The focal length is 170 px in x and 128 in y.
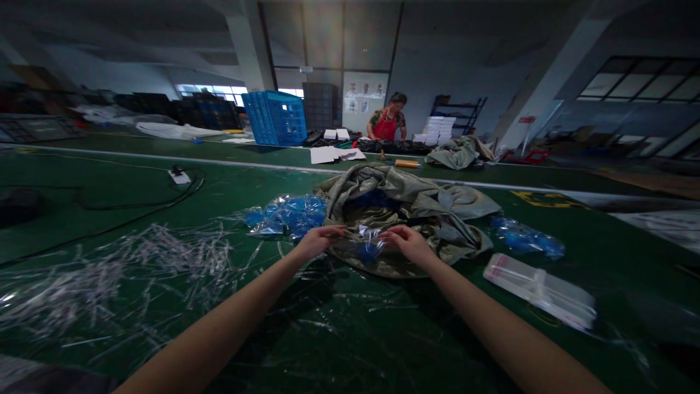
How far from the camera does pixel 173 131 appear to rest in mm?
1661

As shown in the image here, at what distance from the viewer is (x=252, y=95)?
1365 millimetres

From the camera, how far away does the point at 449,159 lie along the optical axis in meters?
1.249

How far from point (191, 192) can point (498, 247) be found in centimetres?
118.8

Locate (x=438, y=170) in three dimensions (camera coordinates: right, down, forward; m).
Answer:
(0.646, -0.300, 1.318)

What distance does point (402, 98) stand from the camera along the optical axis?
1934 millimetres

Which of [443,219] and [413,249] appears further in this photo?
[443,219]

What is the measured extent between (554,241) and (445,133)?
1.907 metres

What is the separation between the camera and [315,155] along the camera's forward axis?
131.4 cm

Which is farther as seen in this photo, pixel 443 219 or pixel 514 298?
pixel 443 219

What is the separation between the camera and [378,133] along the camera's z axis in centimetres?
226.2

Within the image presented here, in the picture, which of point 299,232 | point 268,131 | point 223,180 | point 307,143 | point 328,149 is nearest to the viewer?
point 299,232

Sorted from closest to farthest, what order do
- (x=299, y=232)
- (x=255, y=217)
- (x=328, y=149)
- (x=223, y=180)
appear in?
1. (x=299, y=232)
2. (x=255, y=217)
3. (x=223, y=180)
4. (x=328, y=149)

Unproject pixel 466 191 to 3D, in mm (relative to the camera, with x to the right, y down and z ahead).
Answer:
(465, -45, 707)

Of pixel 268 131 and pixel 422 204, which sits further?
pixel 268 131

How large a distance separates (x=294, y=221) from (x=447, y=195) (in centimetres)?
53.6

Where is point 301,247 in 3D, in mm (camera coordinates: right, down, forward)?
(-109, 131, 348)

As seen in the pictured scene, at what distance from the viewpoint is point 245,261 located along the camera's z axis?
0.424 meters

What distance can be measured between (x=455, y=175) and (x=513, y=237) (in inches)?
39.31

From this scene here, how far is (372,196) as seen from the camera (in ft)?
2.325

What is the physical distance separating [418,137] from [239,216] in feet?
7.085

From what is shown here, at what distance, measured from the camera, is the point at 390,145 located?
1721 mm

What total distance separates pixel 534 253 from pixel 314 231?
640 mm
